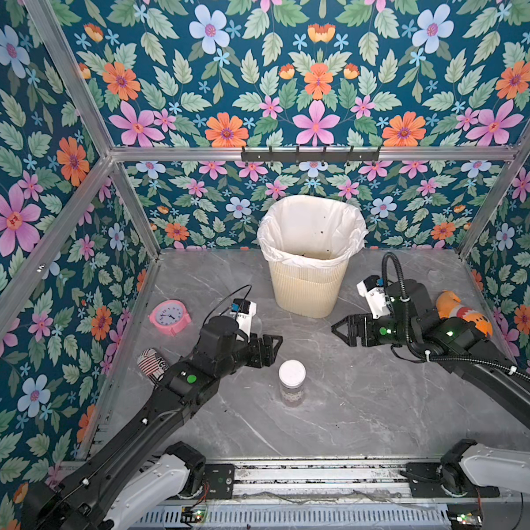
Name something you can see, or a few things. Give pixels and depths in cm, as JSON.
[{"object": "white plastic bin liner", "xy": [310, 231], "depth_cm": 99.3}]
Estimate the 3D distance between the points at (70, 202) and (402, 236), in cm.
104.9
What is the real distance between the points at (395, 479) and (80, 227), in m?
1.013
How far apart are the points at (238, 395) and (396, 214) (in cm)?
79.7
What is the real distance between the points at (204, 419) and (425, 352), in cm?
59.8
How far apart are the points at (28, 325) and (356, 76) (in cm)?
95.0
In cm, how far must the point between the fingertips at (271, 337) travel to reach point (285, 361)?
6.7
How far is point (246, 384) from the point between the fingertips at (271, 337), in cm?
21.4
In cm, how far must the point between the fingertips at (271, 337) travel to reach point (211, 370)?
22.1
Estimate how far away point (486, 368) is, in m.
0.485
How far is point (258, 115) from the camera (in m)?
0.874
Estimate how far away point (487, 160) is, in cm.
97.9
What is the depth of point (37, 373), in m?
0.721
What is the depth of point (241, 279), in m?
1.143
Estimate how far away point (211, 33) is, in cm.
73.3
